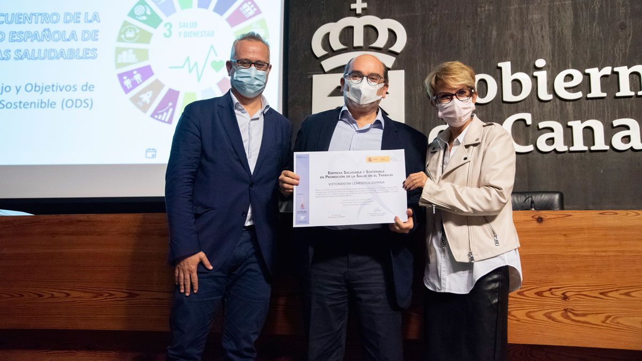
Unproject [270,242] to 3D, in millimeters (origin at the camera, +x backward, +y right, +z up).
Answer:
(-1484, -177, -218)

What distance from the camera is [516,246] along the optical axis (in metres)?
1.34

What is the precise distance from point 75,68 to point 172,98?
2.25ft

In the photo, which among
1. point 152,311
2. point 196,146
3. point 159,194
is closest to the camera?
point 196,146

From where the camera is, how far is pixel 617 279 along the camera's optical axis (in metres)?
1.57

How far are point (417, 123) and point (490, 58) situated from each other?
705 millimetres

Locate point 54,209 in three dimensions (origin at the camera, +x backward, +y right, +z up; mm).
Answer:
(-3129, -1968, -218)

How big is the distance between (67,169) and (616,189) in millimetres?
3660

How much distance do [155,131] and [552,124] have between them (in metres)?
2.69

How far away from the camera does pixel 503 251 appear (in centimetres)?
131

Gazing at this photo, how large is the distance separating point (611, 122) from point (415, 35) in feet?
4.86

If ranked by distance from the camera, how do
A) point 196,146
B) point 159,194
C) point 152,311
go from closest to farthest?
point 196,146 < point 152,311 < point 159,194

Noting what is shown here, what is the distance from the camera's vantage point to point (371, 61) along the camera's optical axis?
1572mm

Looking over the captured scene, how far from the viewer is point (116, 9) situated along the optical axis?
2.89 meters

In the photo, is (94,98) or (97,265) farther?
(94,98)

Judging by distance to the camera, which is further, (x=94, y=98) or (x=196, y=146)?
(x=94, y=98)

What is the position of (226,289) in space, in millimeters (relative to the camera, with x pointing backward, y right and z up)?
(-1510, -339, -389)

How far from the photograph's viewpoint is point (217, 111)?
1.54m

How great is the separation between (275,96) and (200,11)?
775 mm

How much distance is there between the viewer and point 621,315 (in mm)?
1555

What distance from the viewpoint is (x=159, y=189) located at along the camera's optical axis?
9.07 feet

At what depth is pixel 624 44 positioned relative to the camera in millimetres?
2918

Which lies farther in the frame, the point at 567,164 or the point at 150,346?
the point at 567,164
